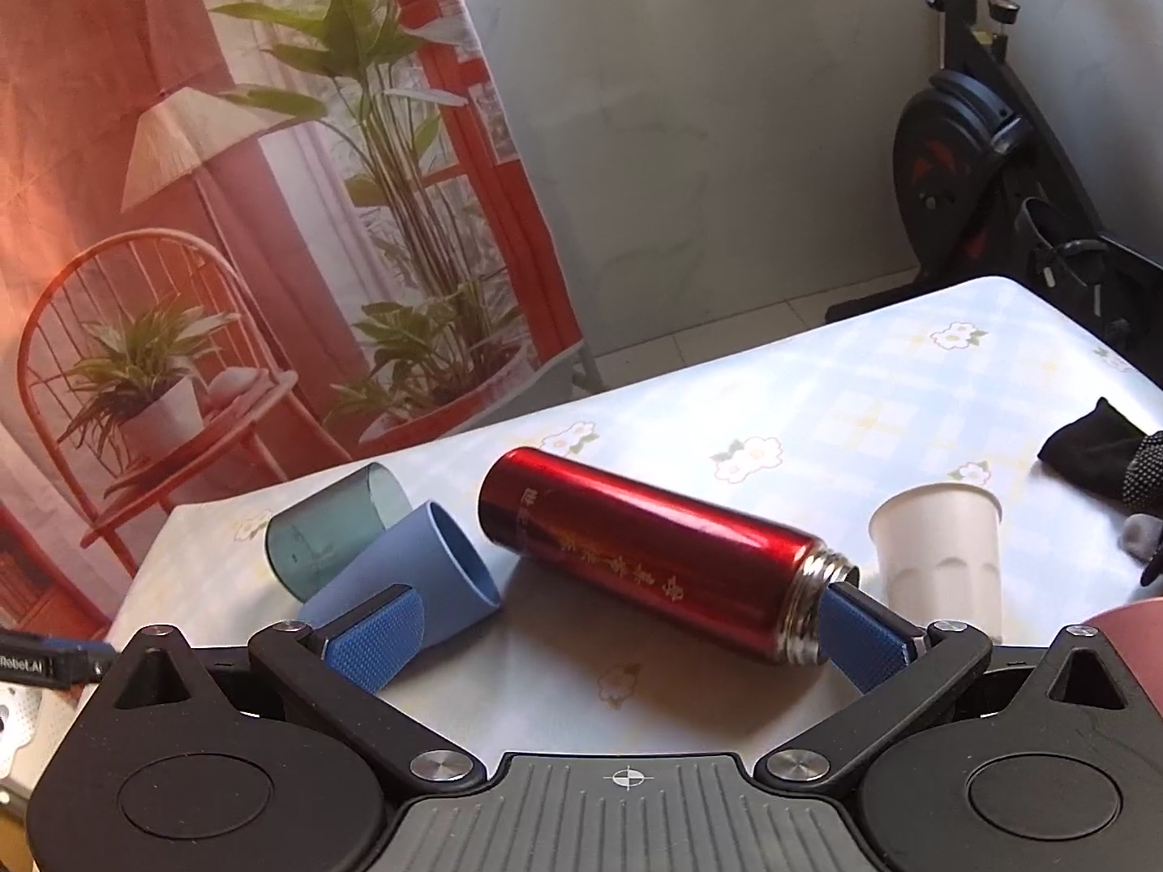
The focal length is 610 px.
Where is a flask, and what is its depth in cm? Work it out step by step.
Pixel: (662, 547)
Opposite edges: (641, 605), (685, 496)
Size in the image = √((685 - 641)² + (605 - 496)²) = 118 px
Actual size ≈ 5.5 cm
Depth = focal length · actual size / size in the image = 610 · 5.5 / 118 = 28.4 cm
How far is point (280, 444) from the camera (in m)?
0.876
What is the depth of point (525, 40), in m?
1.039
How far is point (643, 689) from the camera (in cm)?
27.8
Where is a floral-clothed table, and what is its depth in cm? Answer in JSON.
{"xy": [852, 407], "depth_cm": 38.8}
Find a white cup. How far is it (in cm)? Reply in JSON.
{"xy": [941, 556], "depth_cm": 22.0}
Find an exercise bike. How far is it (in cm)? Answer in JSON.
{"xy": [1054, 187], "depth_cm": 70.6}
